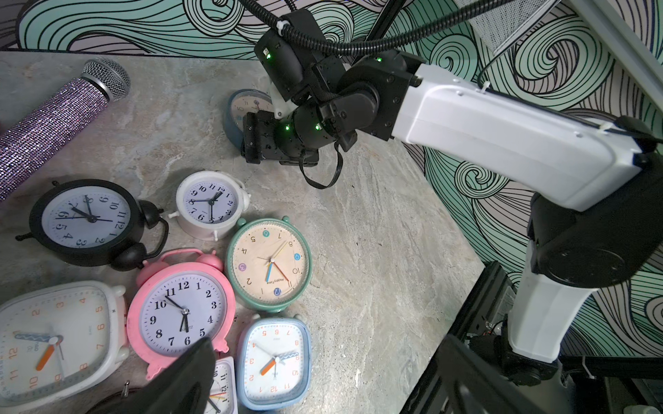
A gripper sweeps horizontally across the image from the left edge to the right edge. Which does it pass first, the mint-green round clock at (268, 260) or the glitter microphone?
the glitter microphone
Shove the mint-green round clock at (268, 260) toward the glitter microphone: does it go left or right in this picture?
left
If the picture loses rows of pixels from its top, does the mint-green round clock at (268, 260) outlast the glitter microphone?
yes
